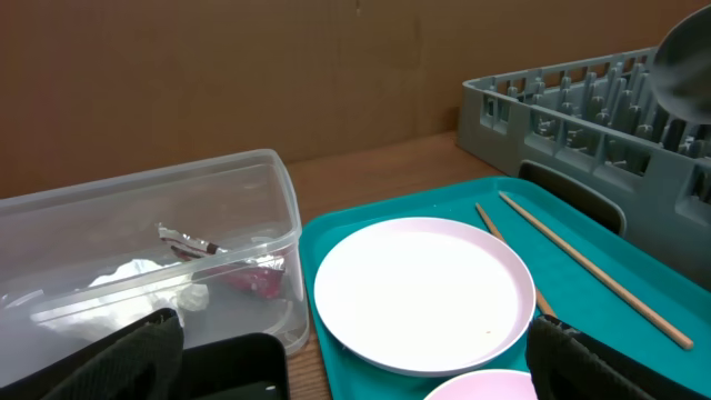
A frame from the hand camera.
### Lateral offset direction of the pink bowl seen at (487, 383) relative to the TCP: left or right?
right

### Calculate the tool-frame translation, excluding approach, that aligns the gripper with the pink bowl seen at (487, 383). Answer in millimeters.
right: 74 millimeters and down: 109 millimeters

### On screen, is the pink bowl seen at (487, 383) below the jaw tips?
yes

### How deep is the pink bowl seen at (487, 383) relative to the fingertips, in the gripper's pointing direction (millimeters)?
approximately 66 millimeters

